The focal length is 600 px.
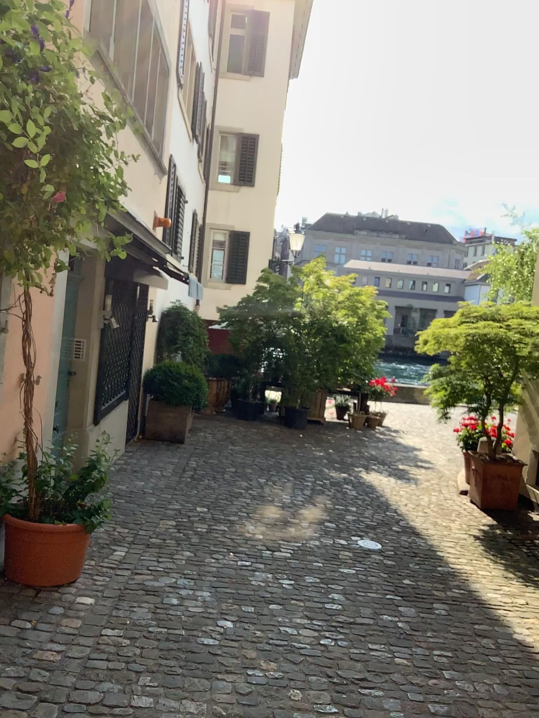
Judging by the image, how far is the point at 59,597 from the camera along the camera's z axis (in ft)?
10.4

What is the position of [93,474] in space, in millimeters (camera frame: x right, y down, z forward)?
(-1058, 696, 3574)

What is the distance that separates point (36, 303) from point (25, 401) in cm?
60

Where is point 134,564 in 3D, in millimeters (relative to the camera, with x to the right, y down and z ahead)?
(-851, 1296, 3764)

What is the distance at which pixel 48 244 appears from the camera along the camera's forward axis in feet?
8.95

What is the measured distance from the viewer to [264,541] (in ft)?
15.0

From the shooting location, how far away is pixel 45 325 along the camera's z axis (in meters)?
3.86

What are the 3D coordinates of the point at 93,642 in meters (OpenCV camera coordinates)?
(-0.81, 1.30, 2.74)

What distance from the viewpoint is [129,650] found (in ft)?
8.86

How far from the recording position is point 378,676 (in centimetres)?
275

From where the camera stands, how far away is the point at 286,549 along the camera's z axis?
14.5ft

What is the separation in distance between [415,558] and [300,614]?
5.17 feet

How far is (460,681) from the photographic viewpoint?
2.80 metres

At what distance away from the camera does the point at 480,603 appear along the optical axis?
12.4ft
